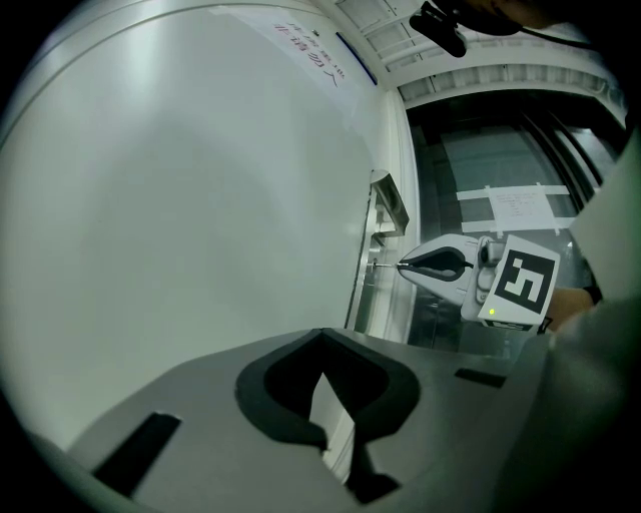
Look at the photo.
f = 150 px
- For this photo, is point (410, 151) or point (236, 195) closer to the camera?
= point (236, 195)
- Out of point (304, 283) and point (244, 299), which is closer in?
= point (244, 299)
- Can you tell how far point (207, 188) is from the camera? Use cm.
= 8.8
- Please report the distance between the lens and point (455, 217). Use cm.
= 55.4
- the depth at point (198, 174)? Use cm.
= 8.2
